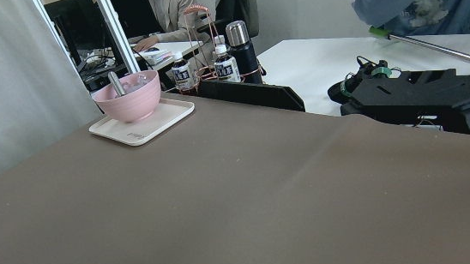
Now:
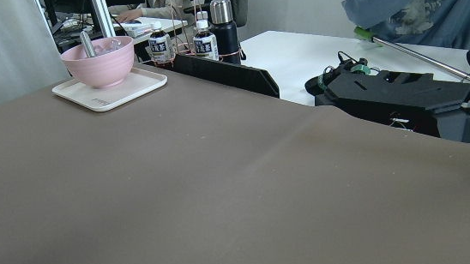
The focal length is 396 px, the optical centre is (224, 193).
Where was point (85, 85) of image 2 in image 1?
[118, 121]
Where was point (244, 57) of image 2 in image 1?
[264, 73]
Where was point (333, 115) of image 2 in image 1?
[361, 123]
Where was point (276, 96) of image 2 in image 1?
[302, 110]
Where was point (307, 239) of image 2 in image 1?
[353, 251]
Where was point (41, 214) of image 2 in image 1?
[101, 251]
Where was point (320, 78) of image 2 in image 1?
[342, 85]
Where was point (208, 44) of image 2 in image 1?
[229, 66]
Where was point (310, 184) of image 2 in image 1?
[347, 196]
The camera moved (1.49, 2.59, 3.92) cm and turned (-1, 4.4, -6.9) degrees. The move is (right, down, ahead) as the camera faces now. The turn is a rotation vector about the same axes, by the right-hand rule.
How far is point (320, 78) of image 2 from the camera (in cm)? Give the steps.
Match in image 1: (342, 85)
Lens distortion: small
Without the rotation = (342, 85) rotated by (1, -4.4, 6.9) degrees = (322, 93)
Shift in y = 93 - 78 = 15 px
Pixels from centre = 93 - 193 = -100 px
Depth = (focal length · move down - pixels from centre · move ahead) / shift = (396 · 2.59 - (-100) · 3.92) / 15 = (1025.64 - (-392)) / 15 = 1417.64 / 15 = 94.5 cm
